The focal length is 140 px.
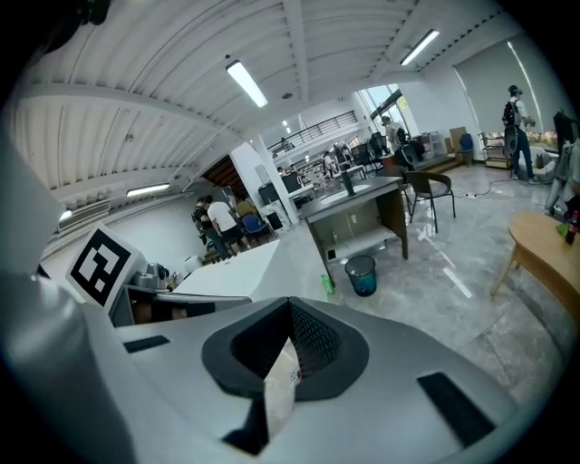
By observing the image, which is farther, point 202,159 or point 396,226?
point 202,159

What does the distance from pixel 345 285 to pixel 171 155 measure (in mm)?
4027

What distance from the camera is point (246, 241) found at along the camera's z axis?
3349mm

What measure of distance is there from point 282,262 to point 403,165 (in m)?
3.21

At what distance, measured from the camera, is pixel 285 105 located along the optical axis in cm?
263.7

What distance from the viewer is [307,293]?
1332 mm

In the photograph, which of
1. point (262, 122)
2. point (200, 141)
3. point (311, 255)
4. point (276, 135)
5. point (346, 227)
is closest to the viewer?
point (346, 227)

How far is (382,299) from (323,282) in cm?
50.3

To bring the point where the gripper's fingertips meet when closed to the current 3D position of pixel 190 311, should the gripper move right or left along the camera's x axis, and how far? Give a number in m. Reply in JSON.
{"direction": "left", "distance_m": 0.082}

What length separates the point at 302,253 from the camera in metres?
2.17

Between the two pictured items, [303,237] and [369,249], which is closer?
[369,249]

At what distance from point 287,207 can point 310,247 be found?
5.771 ft

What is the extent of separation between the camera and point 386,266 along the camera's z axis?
1.11m

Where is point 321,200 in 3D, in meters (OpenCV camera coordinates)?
(0.320, -0.291, 1.231)

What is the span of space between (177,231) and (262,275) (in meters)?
4.71

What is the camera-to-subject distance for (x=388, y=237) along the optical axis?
1161mm

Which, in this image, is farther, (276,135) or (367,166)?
(276,135)

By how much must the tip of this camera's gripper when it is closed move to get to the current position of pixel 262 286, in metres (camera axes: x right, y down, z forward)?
(-0.149, 0.299, 0.733)

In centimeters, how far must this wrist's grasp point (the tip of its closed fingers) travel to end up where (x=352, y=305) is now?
114.1

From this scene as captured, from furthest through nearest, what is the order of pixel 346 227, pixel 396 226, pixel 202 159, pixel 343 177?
pixel 202 159 → pixel 346 227 → pixel 396 226 → pixel 343 177

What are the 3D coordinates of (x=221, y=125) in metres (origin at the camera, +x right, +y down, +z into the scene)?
(-1.409, -2.314, 2.368)

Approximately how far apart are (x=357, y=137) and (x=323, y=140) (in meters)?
1.25

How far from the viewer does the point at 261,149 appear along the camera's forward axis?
10.793 ft

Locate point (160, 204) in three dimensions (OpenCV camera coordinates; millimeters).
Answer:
(-4210, -931, 3595)

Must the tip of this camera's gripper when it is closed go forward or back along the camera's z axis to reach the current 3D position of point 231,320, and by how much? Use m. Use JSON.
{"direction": "back", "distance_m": 0.039}

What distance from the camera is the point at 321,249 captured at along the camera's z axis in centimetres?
113.1

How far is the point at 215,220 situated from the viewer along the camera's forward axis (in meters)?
2.85
